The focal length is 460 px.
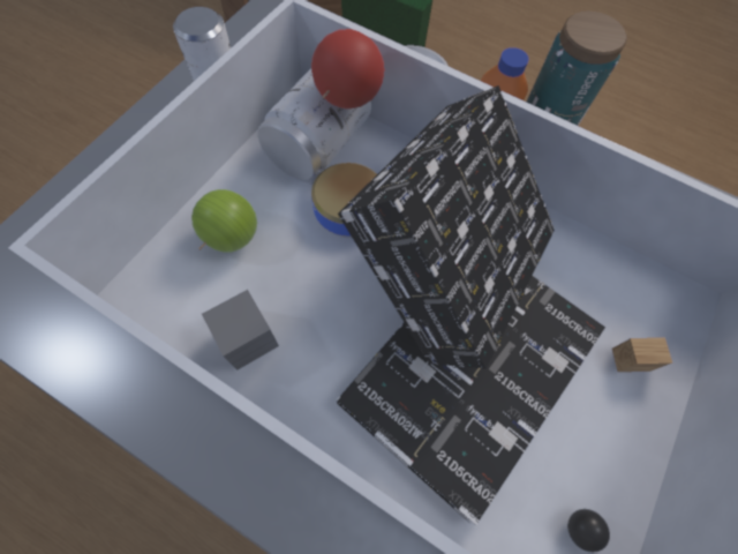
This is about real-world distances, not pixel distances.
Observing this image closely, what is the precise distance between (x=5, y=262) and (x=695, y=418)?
73.8 centimetres

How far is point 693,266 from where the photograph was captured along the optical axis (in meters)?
0.509

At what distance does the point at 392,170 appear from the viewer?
0.374 m

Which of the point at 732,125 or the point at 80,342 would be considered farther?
the point at 732,125

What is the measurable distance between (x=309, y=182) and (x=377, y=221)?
0.254 metres

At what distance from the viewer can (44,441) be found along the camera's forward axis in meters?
1.246

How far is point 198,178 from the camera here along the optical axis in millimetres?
540

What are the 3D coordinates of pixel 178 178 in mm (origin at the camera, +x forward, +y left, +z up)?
(508, 213, 110)

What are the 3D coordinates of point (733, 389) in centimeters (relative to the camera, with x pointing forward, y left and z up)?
(40.9, -32.8, -10.1)

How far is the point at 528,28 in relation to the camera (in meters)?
2.025

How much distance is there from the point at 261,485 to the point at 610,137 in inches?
73.20

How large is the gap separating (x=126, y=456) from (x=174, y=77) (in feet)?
3.448

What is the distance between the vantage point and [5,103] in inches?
68.45

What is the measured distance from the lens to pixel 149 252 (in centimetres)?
51.4

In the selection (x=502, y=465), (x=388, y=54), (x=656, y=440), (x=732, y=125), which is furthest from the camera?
(x=732, y=125)

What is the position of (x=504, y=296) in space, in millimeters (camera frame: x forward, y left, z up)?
(410, -122, -17)

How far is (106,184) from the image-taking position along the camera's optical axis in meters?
0.426

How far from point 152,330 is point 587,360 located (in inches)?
18.03

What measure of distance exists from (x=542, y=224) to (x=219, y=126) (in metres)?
0.376

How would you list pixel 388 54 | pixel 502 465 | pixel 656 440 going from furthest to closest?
pixel 388 54 → pixel 656 440 → pixel 502 465

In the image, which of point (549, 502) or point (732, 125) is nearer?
point (549, 502)

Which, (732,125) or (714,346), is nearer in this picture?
(714,346)

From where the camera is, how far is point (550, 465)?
0.435 metres
